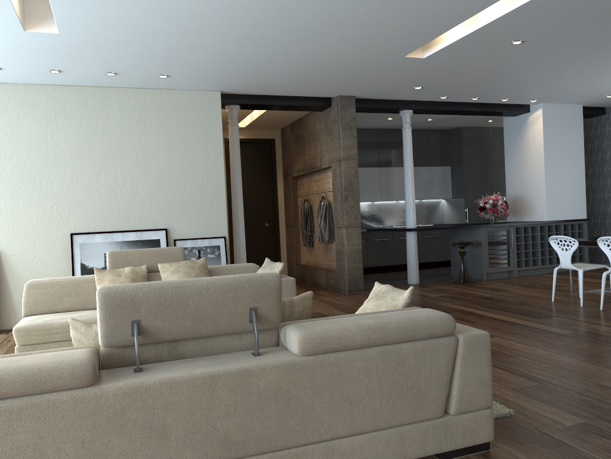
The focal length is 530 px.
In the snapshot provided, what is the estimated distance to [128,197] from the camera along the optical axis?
6909mm

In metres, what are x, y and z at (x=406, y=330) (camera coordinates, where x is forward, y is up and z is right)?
(2.42, -0.46, 0.46)

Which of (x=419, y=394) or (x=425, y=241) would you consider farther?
(x=425, y=241)

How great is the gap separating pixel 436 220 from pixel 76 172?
799 cm

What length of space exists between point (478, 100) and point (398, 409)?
293 inches

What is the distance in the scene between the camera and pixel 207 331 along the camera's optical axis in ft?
7.63

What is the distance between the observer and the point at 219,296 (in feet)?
7.53

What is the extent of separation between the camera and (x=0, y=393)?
6.13ft

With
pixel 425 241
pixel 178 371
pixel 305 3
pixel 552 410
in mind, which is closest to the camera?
pixel 178 371

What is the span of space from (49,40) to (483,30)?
14.0ft

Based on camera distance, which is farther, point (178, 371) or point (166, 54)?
point (166, 54)

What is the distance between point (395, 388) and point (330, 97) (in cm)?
623

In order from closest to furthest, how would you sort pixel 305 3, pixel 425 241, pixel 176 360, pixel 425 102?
1. pixel 176 360
2. pixel 305 3
3. pixel 425 102
4. pixel 425 241

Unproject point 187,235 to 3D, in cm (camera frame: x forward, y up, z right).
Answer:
(717, -8, -160)

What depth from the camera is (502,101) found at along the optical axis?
29.3ft

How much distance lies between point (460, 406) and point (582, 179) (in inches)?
331

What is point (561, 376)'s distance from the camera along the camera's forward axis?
369cm

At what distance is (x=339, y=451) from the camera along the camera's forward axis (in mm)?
2309

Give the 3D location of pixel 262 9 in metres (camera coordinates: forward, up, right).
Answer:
(4.57, 1.89, -0.37)

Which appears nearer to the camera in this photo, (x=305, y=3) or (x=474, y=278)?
(x=305, y=3)

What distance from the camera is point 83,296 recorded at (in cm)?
520

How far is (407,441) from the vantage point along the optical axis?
7.95 ft

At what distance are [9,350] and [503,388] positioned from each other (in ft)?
15.3
